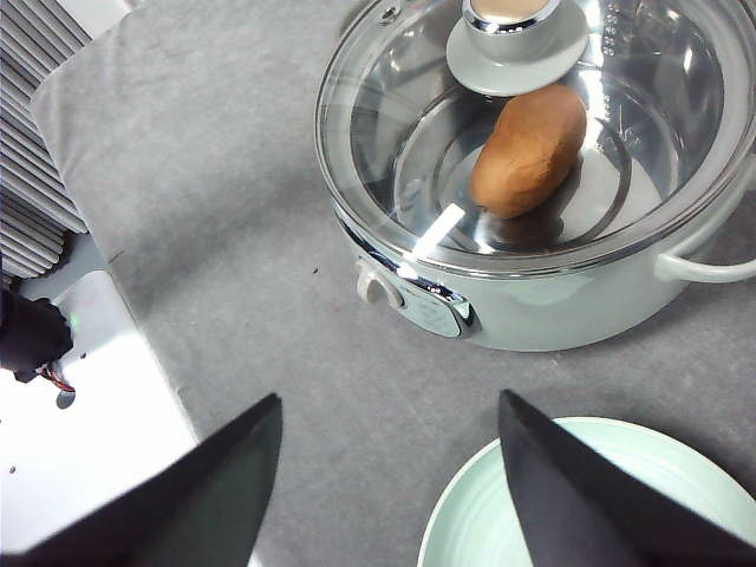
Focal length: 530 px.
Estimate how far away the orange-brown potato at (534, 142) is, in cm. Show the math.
Real size: about 8.8 cm
Edge pixels: (497, 215), (564, 86)
Size in the image = sqrt((564 - 497)^2 + (215 - 86)^2) = 145 px
Depth = focal length * real size / size in the image = 530 * 8.8 / 145 = 32.2 cm
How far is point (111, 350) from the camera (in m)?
0.470
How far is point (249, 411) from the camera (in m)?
0.115
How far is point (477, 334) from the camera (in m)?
0.329
